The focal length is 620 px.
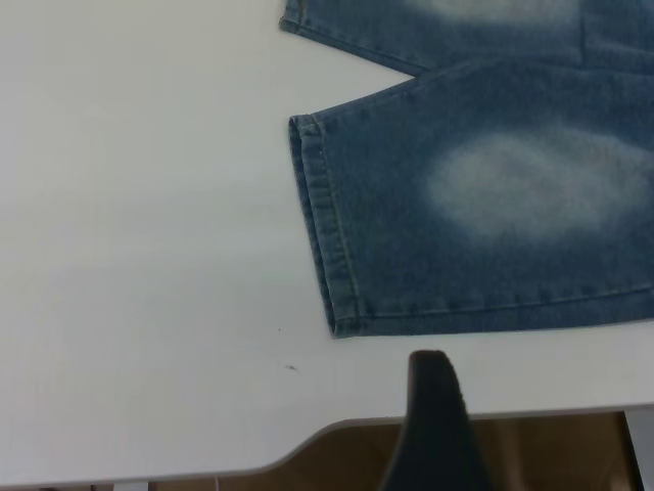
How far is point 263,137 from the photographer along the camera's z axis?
0.452 meters

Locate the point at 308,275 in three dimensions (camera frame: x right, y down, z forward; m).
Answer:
(-0.017, 0.015, 0.402)

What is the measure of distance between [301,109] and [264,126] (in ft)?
0.098

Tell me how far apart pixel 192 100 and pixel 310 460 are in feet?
0.892

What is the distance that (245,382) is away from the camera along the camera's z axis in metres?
0.367

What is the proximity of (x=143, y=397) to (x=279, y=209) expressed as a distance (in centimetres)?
14.9

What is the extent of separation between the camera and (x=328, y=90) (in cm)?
46.2

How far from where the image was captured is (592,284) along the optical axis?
39.4cm

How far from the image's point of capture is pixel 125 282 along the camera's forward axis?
0.401 m

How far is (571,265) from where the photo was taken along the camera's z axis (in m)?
0.400

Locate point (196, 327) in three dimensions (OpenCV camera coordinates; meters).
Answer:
(-0.084, 0.046, 0.385)

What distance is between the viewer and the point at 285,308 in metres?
0.390

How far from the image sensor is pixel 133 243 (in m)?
0.415

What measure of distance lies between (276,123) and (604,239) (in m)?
0.237

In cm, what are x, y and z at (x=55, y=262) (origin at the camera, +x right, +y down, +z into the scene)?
(-18.0, 0.6, 40.9)

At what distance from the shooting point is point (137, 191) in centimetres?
43.4

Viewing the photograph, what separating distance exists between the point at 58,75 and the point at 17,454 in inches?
11.07

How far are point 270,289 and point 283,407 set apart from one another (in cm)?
7.6
